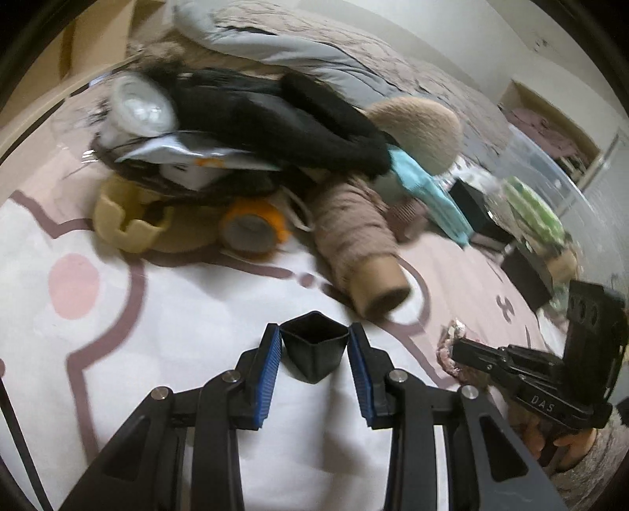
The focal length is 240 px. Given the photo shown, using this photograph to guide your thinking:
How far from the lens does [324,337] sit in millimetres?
125

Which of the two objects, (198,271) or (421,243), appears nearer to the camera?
(198,271)

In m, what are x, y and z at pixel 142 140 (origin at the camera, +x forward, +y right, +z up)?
(0.091, -0.090, 0.069)

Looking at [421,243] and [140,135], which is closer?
[140,135]

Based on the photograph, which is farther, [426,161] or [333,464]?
[426,161]

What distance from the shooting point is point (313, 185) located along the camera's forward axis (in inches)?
7.37

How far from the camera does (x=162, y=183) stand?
4.80 inches

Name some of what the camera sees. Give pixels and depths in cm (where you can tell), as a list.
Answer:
- yellow holder (130, 224): 10.7 cm
- small black square pot (315, 354): 10.9 cm
- rope-wound cardboard tube (354, 240)
- orange tape roll (252, 232): 15.1 cm

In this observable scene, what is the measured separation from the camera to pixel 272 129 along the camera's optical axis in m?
0.099

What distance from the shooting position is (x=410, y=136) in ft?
0.820

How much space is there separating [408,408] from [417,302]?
0.137m

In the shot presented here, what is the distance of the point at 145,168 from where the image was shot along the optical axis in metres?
0.112

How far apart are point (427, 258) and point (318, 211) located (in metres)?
0.130

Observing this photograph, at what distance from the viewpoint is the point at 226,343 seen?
0.120m

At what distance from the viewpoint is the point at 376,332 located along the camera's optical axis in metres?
0.156

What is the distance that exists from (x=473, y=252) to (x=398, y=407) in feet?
0.954

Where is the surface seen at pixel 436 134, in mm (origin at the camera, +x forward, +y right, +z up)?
(246, 162, 175)

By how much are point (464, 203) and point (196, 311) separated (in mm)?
352
